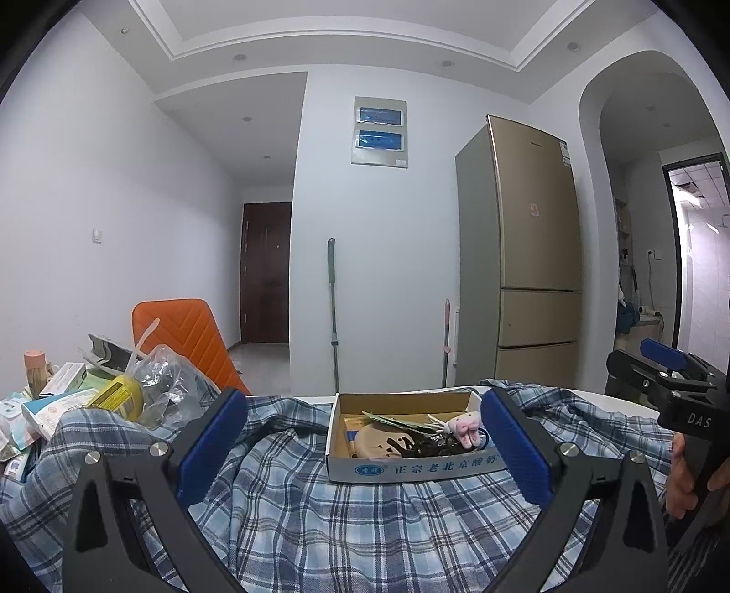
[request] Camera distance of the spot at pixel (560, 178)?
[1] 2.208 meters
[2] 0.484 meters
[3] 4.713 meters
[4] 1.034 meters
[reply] [4]
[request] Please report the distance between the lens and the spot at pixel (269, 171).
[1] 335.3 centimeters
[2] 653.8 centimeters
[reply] [1]
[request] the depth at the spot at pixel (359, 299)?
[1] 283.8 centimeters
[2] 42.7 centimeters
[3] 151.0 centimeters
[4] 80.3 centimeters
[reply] [3]
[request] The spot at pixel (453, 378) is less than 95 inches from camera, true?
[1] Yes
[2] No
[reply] [1]
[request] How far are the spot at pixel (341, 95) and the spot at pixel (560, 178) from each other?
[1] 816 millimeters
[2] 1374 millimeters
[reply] [2]
